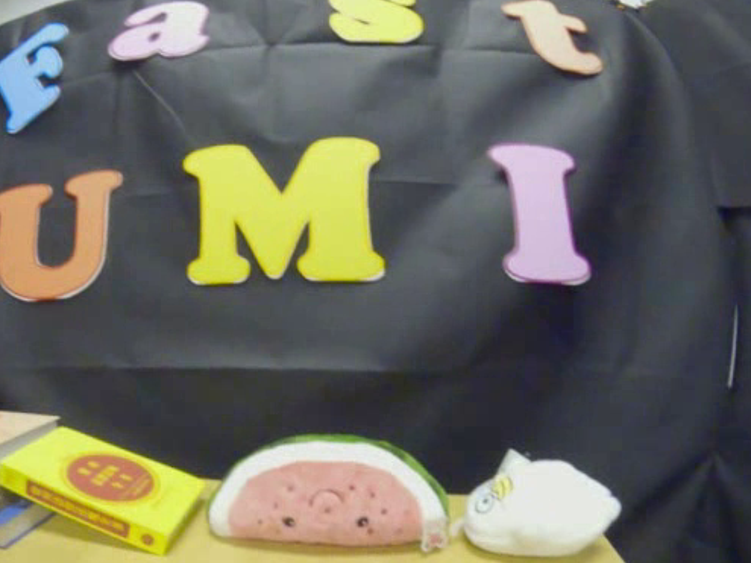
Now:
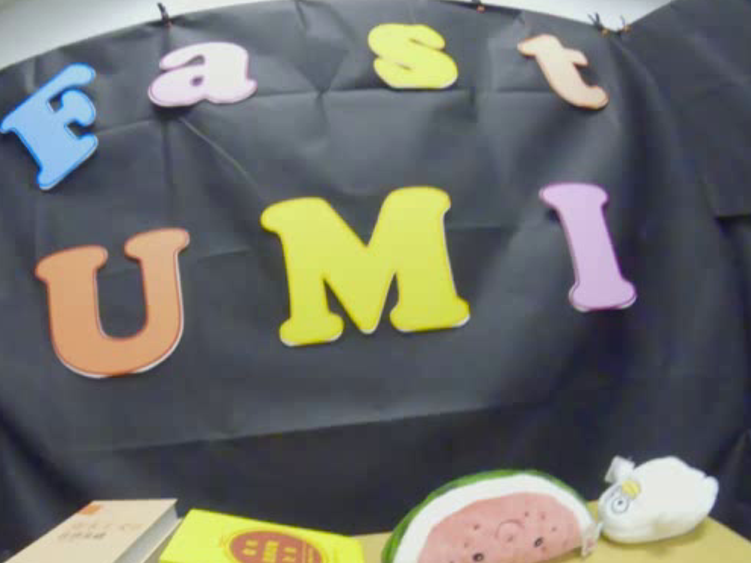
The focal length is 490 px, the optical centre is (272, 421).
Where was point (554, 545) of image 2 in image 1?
[384, 530]
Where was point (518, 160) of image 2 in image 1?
[474, 118]
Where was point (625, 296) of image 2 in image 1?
[576, 273]
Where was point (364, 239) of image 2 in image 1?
[281, 185]
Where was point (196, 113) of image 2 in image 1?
[147, 65]
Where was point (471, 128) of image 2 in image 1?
[426, 84]
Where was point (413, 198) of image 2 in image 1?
[339, 147]
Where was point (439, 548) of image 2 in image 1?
[249, 503]
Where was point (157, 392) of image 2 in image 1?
[74, 318]
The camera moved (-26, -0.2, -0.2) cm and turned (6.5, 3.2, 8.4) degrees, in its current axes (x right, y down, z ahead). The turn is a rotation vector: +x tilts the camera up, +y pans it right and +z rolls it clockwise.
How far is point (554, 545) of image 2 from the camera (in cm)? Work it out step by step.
Same point in image 1: (384, 530)
Lens distortion: too large to triangulate
Depth ≈ 57.1 cm
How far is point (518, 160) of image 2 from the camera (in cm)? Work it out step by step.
Same point in image 1: (474, 118)
Lens distortion: too large to triangulate
Depth ≈ 76.2 cm
